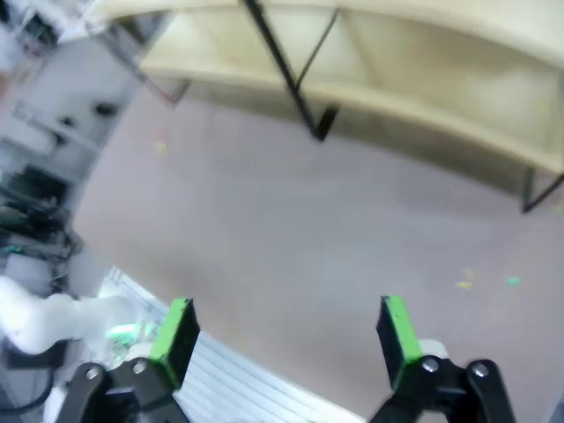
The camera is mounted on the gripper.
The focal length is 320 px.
1. Judging by depth only, is the surface at (371, 159) nearer to the viewer than the shelves located at (423, 78)? Yes or no?
no
2. Guess how far the surface at (16, 170) is from the lens. Use metres.
1.67
3. Taking 0.71 m as the threshold, is the surface at (18, 263) beyond it from the camera? Yes or no?
yes
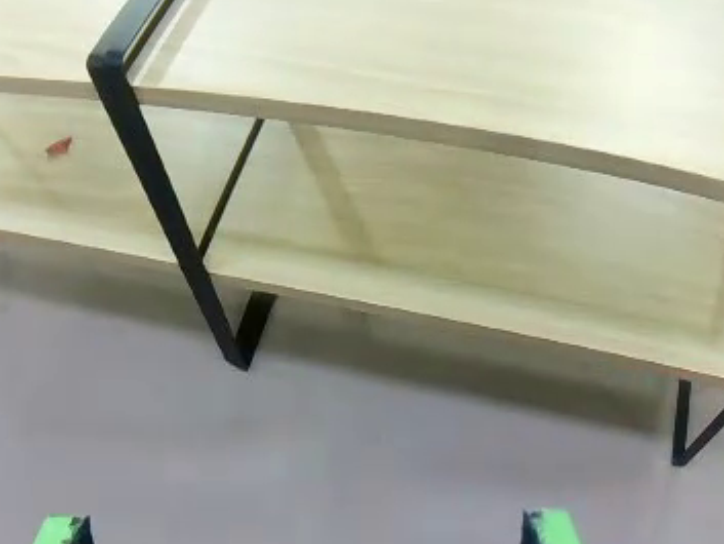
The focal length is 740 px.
4. Judging by depth only, is the shelves located at (501, 27) nearer to the viewer than the surface at (620, 272)? Yes or no?
yes
5. Guess how far the surface at (179, 510) is from the lens. Use metres.
0.59
6. Taking 0.2 m as the threshold, is the surface at (370, 11) beyond it from the camera? Yes or no?
yes
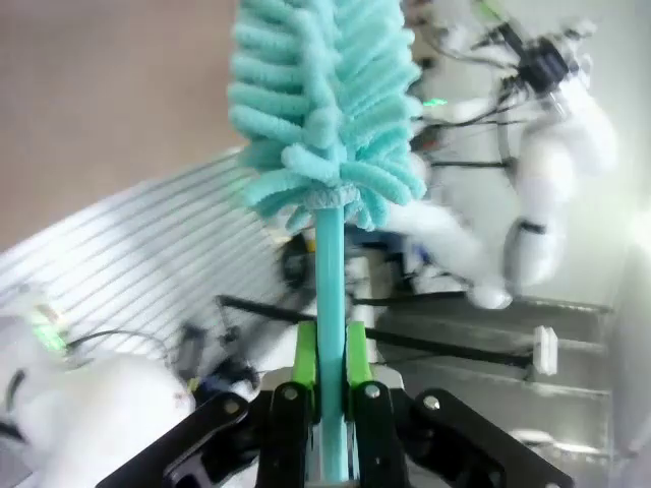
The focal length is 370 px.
7. Judging by depth only, is the surface at (542, 67) nearer to the viewer than the fluffy teal duster located at (320, 102)? Yes or no?
no
8. Guess how far the surface at (634, 183) is from the lens. Use metres.
2.49
9. Taking 0.2 m as the threshold, is the surface at (257, 422) beyond it from the camera? Yes or no?
no
